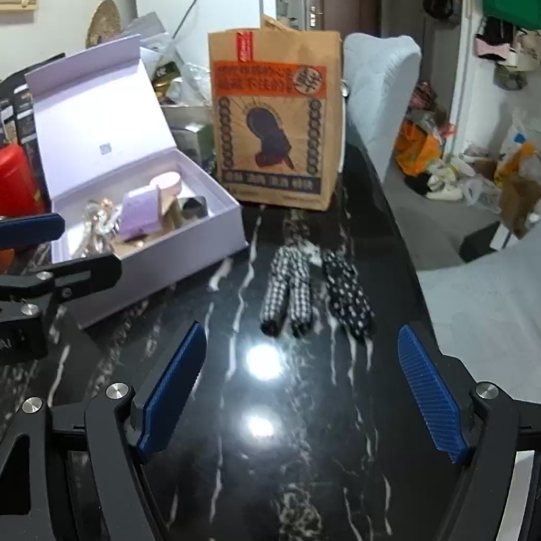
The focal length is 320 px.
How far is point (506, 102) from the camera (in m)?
1.655
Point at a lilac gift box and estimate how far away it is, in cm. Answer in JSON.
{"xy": [100, 124], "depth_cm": 43.1}
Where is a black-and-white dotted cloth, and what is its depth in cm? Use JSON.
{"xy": [348, 301], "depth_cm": 28.6}
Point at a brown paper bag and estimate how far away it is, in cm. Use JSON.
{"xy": [278, 112], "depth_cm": 36.4}
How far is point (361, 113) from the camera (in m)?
0.730
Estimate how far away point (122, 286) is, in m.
0.294
